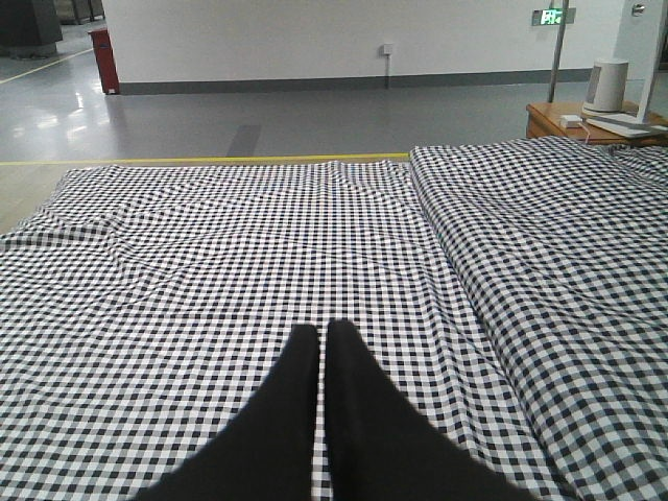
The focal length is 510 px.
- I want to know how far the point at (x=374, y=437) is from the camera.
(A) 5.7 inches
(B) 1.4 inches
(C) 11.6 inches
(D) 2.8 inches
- (D) 2.8 inches
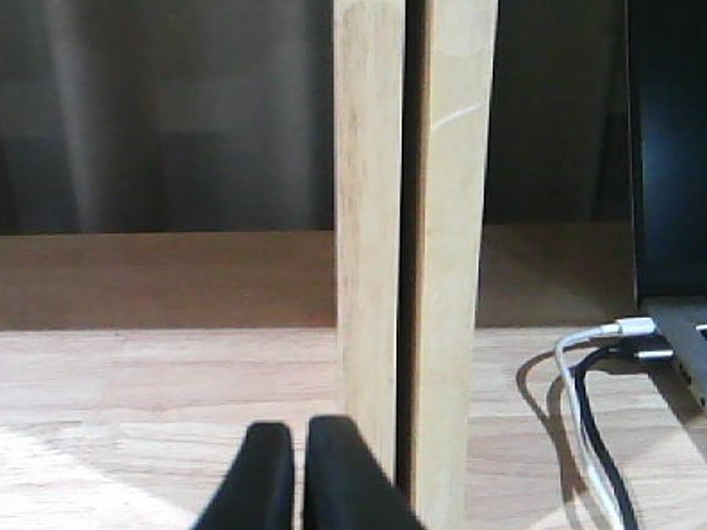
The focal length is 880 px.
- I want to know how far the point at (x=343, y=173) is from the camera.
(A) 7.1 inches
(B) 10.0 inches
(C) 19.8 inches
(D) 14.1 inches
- (B) 10.0 inches
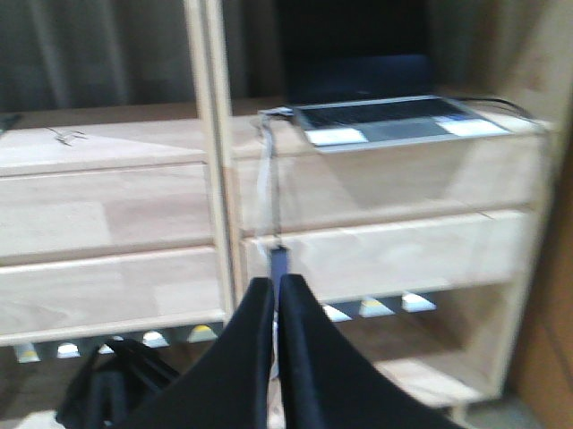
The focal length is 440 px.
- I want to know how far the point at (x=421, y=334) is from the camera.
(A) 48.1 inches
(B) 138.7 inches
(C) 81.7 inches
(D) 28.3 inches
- (A) 48.1 inches
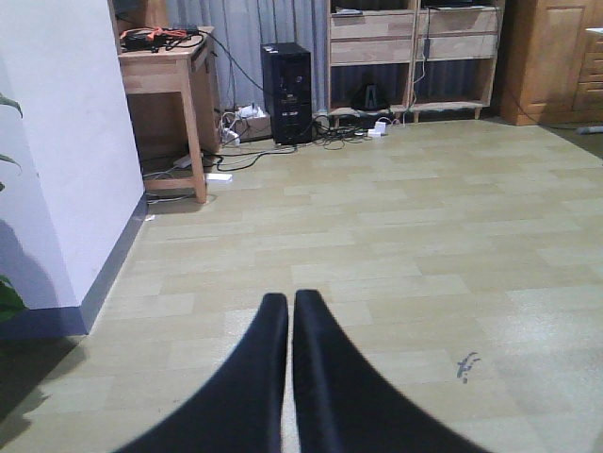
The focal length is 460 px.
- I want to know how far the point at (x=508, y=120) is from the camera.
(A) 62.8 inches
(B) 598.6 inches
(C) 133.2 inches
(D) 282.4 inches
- (C) 133.2 inches
